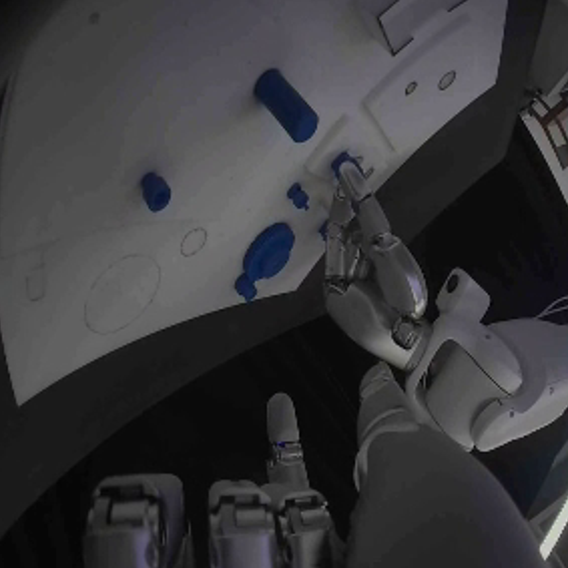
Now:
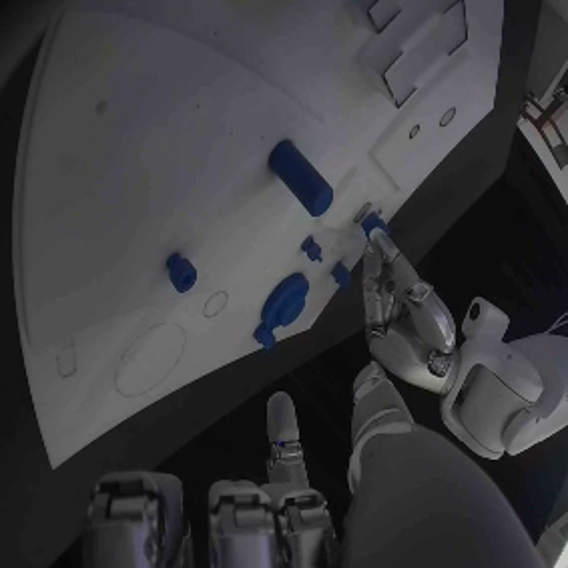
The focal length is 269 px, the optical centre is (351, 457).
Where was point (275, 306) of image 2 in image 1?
[258, 254]
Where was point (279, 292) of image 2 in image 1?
[263, 240]
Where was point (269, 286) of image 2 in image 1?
[253, 231]
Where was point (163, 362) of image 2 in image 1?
[136, 299]
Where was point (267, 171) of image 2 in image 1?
[253, 99]
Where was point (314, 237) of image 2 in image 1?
[301, 185]
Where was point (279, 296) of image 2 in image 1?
[262, 244]
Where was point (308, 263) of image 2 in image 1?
[294, 213]
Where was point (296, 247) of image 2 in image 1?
[281, 193]
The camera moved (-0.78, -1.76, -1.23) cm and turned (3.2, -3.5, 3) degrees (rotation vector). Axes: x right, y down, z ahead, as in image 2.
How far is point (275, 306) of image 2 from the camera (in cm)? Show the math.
Match in image 1: (258, 254)
Lens distortion: too large to triangulate
Estimated depth ≈ 25.1 cm
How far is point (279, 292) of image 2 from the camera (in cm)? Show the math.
Match in image 1: (263, 240)
Lens distortion: too large to triangulate
Estimated depth ≈ 24.3 cm
